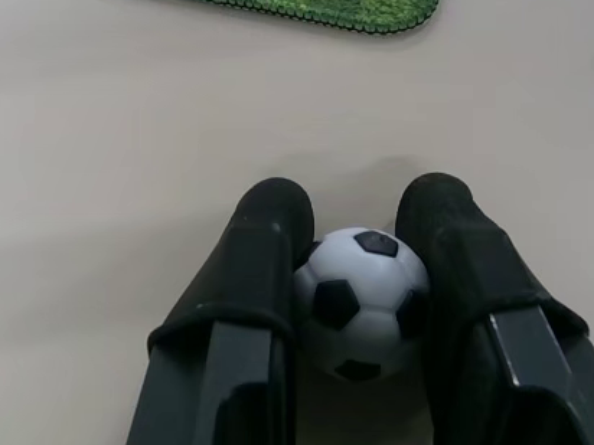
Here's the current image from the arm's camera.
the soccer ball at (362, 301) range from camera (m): 0.076
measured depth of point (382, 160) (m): 0.116
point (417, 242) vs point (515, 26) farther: point (515, 26)
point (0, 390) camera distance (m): 0.095
